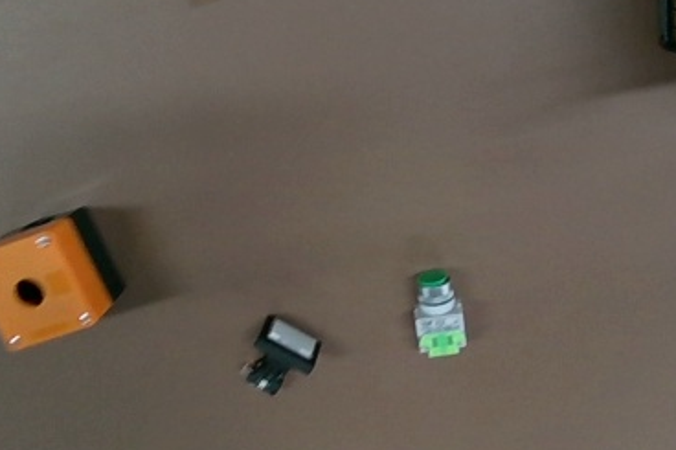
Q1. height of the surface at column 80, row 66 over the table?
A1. 0 mm

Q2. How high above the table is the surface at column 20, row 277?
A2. 66 mm

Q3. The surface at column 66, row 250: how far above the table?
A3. 57 mm

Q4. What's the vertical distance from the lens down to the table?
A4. 535 mm

